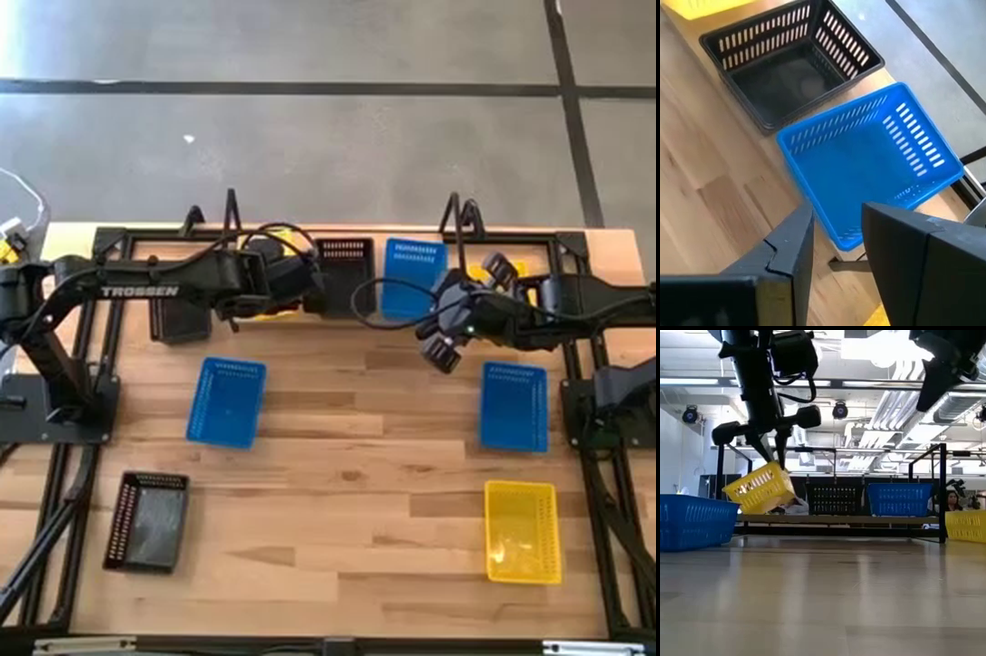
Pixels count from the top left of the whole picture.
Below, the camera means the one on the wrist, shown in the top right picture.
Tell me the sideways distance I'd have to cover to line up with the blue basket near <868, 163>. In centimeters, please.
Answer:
right 5.5 cm
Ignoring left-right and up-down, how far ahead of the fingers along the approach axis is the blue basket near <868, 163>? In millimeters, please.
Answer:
230 mm
